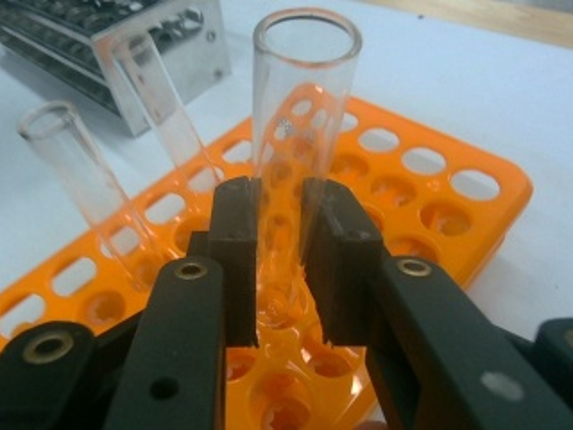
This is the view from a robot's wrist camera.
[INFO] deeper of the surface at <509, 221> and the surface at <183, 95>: The surface at <183, 95>.
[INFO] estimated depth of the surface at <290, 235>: 9 centimetres.
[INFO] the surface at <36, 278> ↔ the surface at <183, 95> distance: 19 centimetres.
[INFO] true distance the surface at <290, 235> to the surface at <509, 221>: 10 centimetres.
